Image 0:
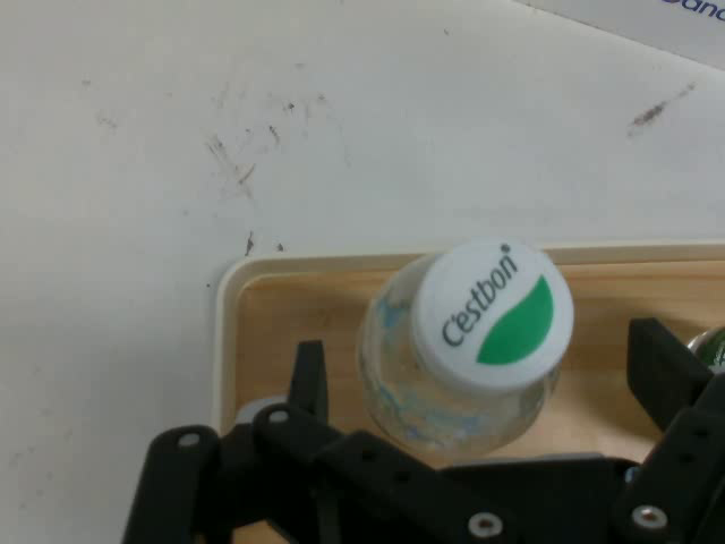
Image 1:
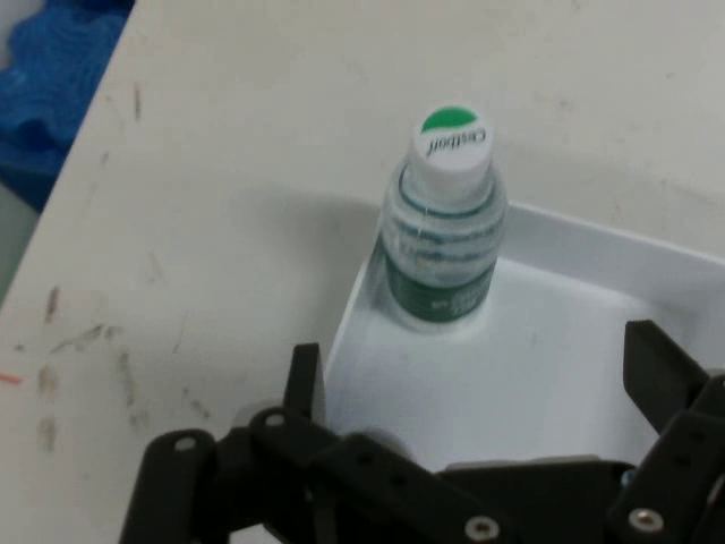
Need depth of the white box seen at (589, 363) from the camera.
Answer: 41.3 centimetres.
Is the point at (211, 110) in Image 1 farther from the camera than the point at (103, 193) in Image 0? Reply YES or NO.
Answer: YES.
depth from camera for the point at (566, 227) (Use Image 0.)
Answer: 34.3 centimetres.
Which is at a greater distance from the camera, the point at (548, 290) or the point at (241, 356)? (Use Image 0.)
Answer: The point at (241, 356).
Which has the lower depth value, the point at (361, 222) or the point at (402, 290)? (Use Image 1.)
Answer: The point at (402, 290).
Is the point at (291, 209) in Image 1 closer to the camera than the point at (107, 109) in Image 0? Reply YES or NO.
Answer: NO.
